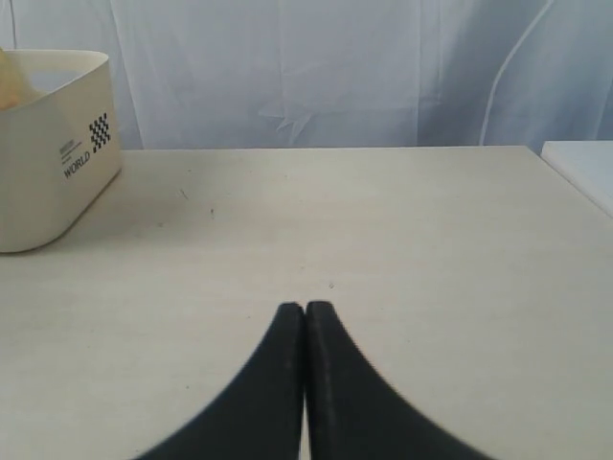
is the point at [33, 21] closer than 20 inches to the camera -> no
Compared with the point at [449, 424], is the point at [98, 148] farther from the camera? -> yes
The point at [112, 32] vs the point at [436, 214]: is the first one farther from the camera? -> yes
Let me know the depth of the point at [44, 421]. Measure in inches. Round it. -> about 12 inches
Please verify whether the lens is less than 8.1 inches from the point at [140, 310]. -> no
